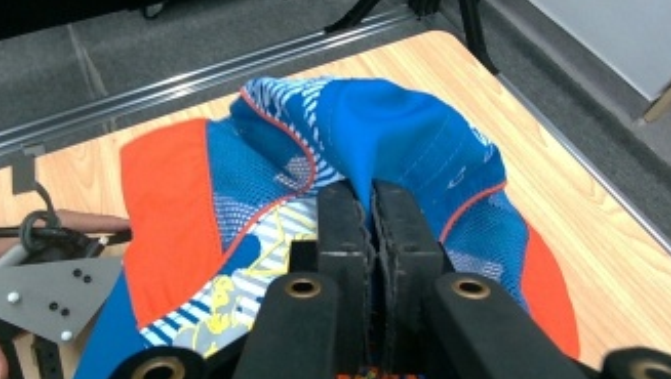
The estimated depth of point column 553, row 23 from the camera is 151.7 centimeters.
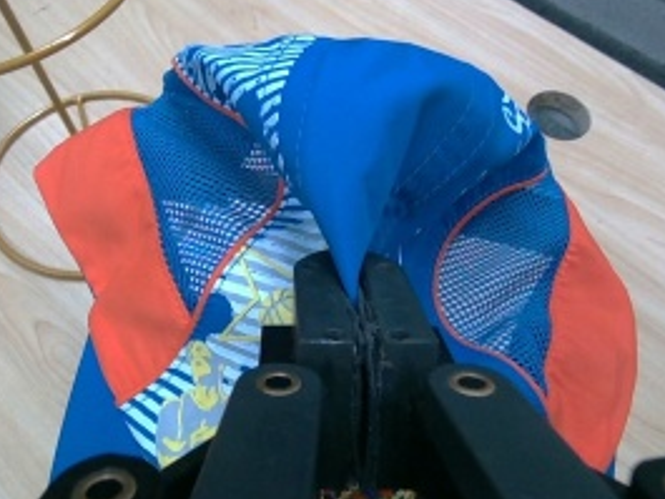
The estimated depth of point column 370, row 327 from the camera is 8.8 centimeters.
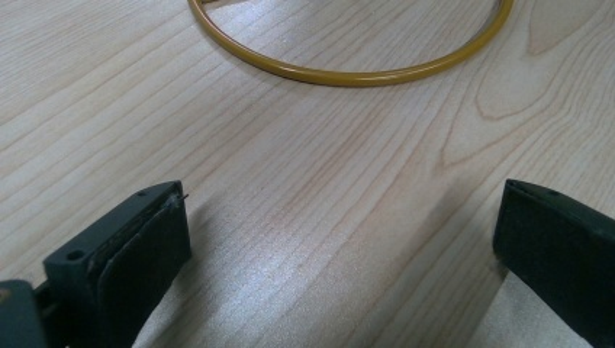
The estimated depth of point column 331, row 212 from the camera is 10.1 centimeters.
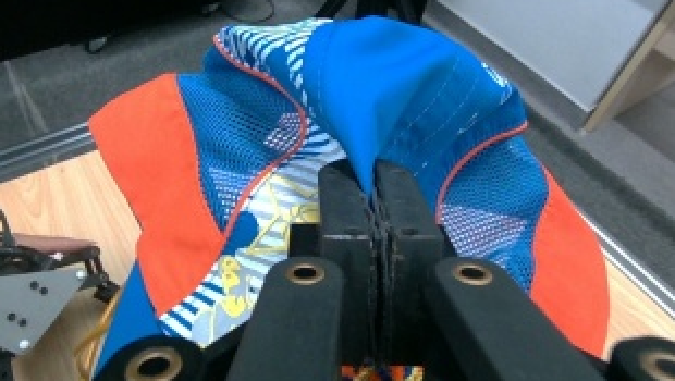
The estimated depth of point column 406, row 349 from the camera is 8.4 centimeters.
